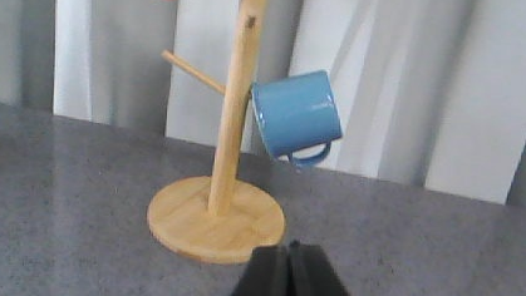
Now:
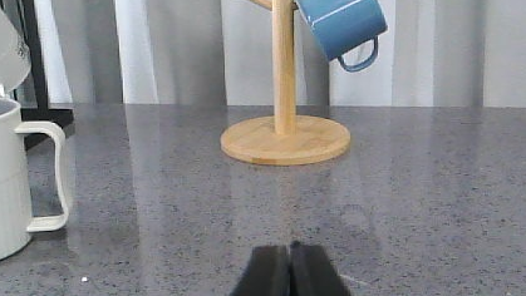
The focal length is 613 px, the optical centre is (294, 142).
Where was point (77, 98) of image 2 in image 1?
[0, 98]
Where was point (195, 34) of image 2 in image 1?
[141, 54]
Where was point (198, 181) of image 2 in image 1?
[115, 278]
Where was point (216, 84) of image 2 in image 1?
[157, 109]
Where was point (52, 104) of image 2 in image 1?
out of view
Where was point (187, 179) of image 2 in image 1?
[103, 274]
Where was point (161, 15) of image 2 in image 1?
[105, 31]
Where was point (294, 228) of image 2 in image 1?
out of view
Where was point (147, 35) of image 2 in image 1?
[87, 51]
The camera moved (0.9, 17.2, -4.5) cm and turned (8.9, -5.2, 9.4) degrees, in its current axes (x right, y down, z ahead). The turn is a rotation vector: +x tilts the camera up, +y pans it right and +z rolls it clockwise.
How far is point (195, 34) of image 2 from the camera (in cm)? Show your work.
Match in image 1: (141, 54)
Lens distortion: small
With the camera's turn undone = (141, 54) rotated by (-8.9, 5.2, -9.4) degrees = (195, 171)
Disparity in y = 171 - 34 = 137 px
Pixels from centre = 171 - 142 = 29 px
Depth = (focal length * move down - pixels from centre * move ahead) / disparity = (613 * 17.2 - 29 * (-4.5)) / 137 = (10543.6 - (-130.5)) / 137 = 10674.1 / 137 = 77.9 cm
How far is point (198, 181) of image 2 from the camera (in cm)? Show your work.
Match in image 1: (115, 278)
Lens distortion: small
With the camera's turn undone = (115, 278) rotated by (-8.9, 5.2, -9.4) degrees = (199, 402)
Disparity in y = 402 - 181 = 221 px
Pixels from centre = 402 - 142 = 260 px
Depth = (focal length * move down - pixels from centre * move ahead) / disparity = (613 * 17.2 - 260 * (-4.5)) / 221 = (10543.6 - (-1170)) / 221 = 11713.6 / 221 = 53.0 cm
